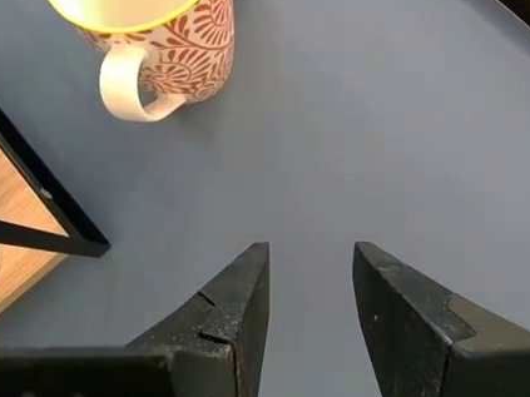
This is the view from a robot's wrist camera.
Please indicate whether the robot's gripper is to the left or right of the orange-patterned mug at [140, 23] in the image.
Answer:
Right
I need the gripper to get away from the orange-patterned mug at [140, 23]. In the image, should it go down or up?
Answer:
Down
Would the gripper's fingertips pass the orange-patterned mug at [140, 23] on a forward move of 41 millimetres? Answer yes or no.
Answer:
No
